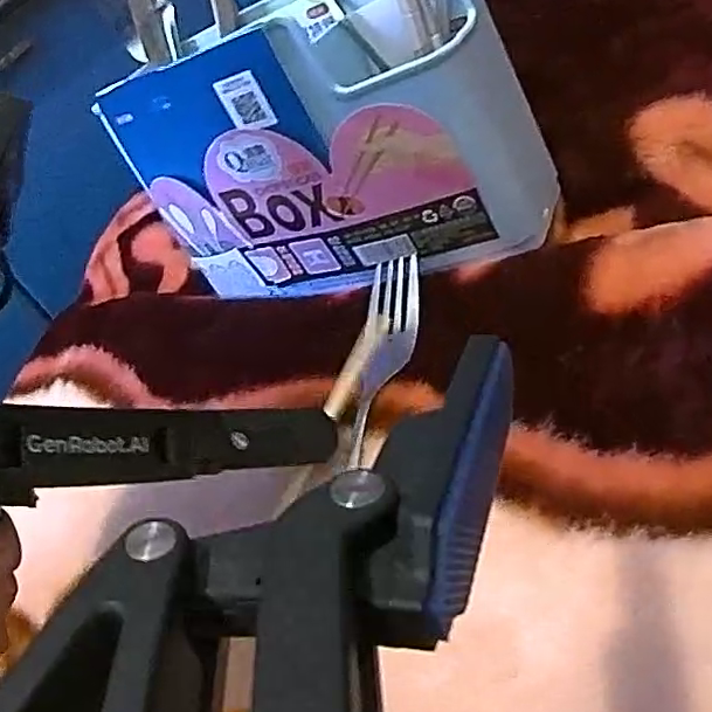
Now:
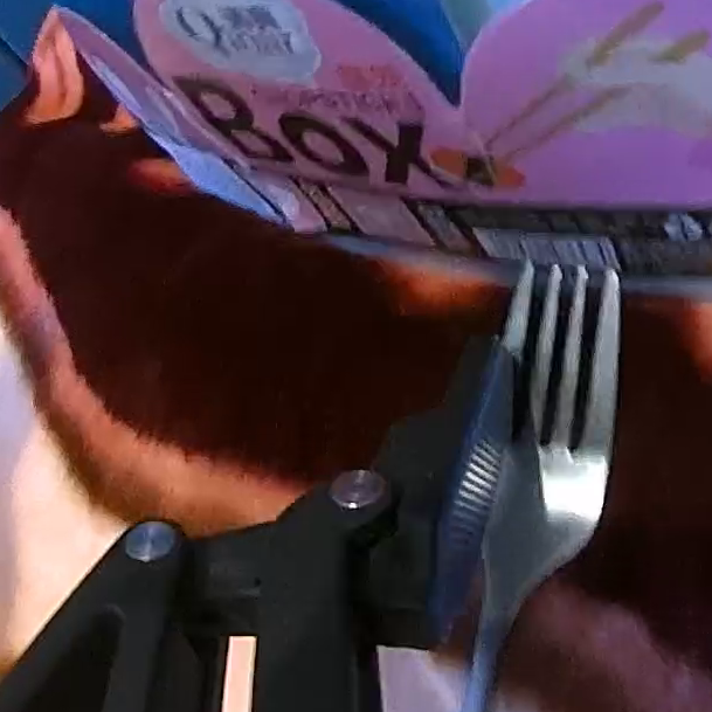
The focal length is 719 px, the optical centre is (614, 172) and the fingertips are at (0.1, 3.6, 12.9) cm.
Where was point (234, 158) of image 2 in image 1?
[245, 244]
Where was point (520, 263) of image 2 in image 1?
[376, 265]
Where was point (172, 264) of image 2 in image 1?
[204, 333]
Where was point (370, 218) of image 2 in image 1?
[309, 259]
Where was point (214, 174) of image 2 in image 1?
[233, 268]
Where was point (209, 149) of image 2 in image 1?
[232, 244]
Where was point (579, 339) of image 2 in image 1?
[400, 286]
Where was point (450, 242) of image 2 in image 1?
[346, 261]
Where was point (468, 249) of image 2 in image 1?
[354, 264]
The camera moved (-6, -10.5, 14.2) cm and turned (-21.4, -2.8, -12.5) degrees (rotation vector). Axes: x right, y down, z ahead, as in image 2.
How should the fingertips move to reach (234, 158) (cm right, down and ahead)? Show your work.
In image 1: (245, 244)
Lens distortion: significant, but it mostly cancels in the depth
With the camera's turn undone = (245, 244) rotated by (21.4, 2.8, 12.5) degrees = (293, -109)
Disparity in y = -109 - 158 = -267 px
Pixels from centre = -109 - 172 = -281 px
Depth = (focal length * move down - pixels from centre * move ahead) / disparity = (719 * (-10.5) - (-281) * 14.2) / (-267) = (-7549.5 - (-3990.2)) / (-267) = -3559.3 / (-267) = 13.3 cm
Right of the camera: about -7.8 cm
Down from the camera: about -0.3 cm
Offset = (right, down, depth) - fingertips = (-7.8, -0.3, 13.3) - (0.1, 3.6, 12.9) = (-7.9, -3.9, 0.4) cm
Between the fingers? no
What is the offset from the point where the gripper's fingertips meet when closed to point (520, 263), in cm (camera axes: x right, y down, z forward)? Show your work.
In image 1: (376, 265)
Lens distortion: small
With the camera's turn undone = (376, 265) rotated by (21.4, 2.8, 12.5) degrees = (422, -57)
Disparity in y = -57 - 263 = -320 px
Pixels from centre = -57 - 172 = -229 px
Depth = (focal length * move down - pixels from centre * move ahead) / disparity = (719 * (-10.5) - (-229) * 14.2) / (-320) = (-7549.5 - (-3251.8)) / (-320) = -4297.7 / (-320) = 13.4 cm
Right of the camera = (x - centre x) * depth / focal length = (520 - 614) * 13.4 / 719 = -1.8 cm
Down from the camera = (y - centre y) * depth / focal length = (263 - 172) * 13.4 / 719 = 1.7 cm
Offset = (right, down, depth) - fingertips = (-1.8, 1.7, 13.4) - (0.1, 3.6, 12.9) = (-1.9, -1.9, 0.5) cm
Between the fingers? maybe
